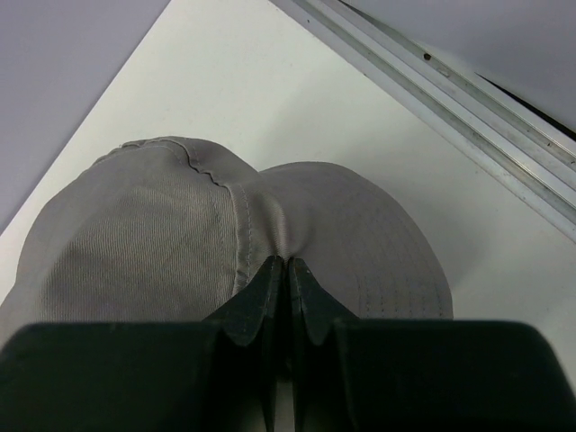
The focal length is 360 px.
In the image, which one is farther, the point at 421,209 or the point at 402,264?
the point at 421,209

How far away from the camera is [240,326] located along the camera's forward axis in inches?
3.01

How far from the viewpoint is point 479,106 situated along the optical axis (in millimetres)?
330

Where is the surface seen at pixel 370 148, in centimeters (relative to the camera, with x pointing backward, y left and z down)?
(-33.7, -8.0, -6.3)

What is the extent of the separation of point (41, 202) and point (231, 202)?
1.843 feet

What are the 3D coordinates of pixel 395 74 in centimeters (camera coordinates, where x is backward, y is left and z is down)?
(-35.4, -11.0, -14.1)

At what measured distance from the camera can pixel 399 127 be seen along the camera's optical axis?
1.075ft

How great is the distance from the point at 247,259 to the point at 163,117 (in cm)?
38.9

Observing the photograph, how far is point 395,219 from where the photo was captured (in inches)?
7.76

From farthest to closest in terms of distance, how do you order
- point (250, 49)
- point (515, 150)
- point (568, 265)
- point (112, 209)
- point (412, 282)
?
1. point (250, 49)
2. point (515, 150)
3. point (568, 265)
4. point (412, 282)
5. point (112, 209)

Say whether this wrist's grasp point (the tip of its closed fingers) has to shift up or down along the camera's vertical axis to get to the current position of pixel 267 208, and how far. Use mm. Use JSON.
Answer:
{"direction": "up", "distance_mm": 22}

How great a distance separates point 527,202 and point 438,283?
0.157 meters

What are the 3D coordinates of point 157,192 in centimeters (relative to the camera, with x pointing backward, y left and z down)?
(-15.0, 5.5, -1.0)

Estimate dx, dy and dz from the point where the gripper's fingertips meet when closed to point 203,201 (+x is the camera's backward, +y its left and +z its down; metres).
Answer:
(0.003, 0.031, -0.024)

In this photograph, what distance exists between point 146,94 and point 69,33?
0.117 m

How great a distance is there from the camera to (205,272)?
143mm

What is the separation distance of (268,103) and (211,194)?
0.277m

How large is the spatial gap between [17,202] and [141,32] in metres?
0.354

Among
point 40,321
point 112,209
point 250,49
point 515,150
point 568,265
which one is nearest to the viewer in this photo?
point 40,321

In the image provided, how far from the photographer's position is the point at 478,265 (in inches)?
11.05

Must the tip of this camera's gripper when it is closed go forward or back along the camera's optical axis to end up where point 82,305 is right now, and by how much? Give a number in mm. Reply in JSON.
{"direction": "back", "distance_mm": 21}

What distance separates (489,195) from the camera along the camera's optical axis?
285 mm

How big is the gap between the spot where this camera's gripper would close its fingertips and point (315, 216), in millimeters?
35

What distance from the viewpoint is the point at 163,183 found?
0.501 ft

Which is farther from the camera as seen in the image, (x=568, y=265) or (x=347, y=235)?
(x=568, y=265)

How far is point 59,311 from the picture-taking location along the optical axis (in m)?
0.125

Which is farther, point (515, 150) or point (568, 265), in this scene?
point (515, 150)
